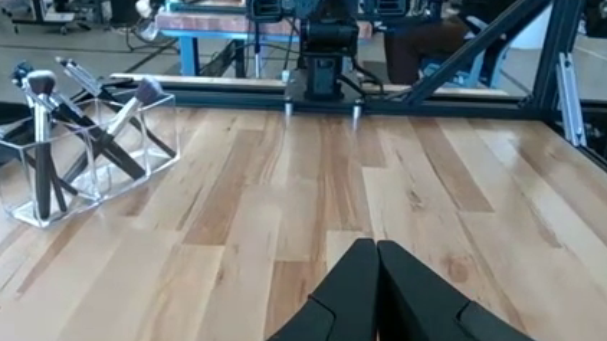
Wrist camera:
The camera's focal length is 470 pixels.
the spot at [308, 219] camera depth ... 44.6 centimeters
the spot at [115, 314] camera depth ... 33.0 centimeters
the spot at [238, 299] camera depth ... 34.3 centimeters
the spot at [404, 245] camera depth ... 40.7 centimeters
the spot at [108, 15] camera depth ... 475.6 centimeters
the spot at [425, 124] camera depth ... 70.5 centimeters
